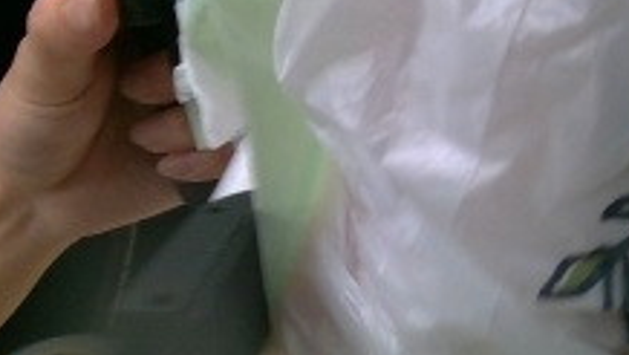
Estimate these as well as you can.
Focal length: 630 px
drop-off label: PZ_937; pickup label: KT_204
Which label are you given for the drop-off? PZ_937
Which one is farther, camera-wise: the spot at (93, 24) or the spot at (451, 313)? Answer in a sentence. Comparing the spot at (93, 24) with the spot at (451, 313), the object at greater depth is the spot at (93, 24).
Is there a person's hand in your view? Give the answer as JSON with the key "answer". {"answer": "yes"}
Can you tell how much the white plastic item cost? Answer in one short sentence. No, I can't tell its price from the photo.
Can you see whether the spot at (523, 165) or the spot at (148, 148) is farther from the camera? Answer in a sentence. Out of the spot at (523, 165) and the spot at (148, 148), the one further from the camera is the spot at (148, 148).
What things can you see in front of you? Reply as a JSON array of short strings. ["human hand", "white plastic bag with a leaf design", "pale green sheet-like item", "dark grey surface"]
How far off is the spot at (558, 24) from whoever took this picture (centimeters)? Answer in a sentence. From the viewpoint of this photo, the spot at (558, 24) is 6cm away.
